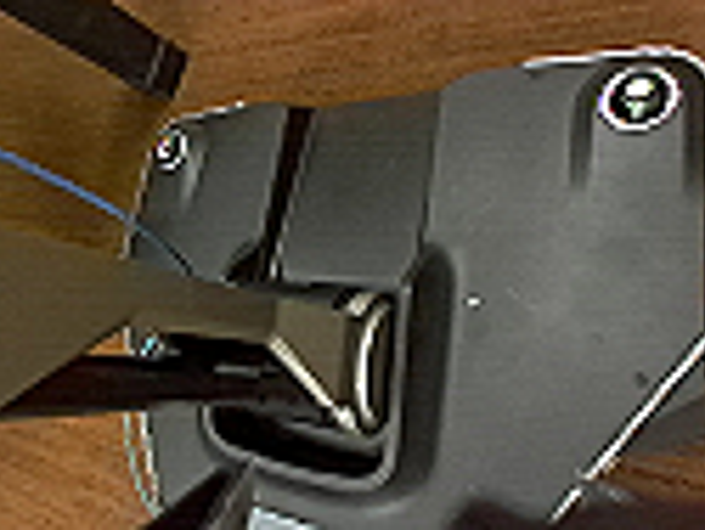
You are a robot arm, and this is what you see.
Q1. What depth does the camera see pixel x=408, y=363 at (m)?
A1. 0.457 m

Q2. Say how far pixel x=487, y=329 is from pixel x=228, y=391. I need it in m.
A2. 0.223 m

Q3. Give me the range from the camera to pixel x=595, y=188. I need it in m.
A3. 0.436 m

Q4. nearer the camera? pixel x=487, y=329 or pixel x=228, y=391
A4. Pixel x=228, y=391

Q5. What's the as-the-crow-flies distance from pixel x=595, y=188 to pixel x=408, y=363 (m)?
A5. 0.218 m

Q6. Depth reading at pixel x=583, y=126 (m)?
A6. 0.451 m

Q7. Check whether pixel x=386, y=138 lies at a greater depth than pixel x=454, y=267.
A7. Yes

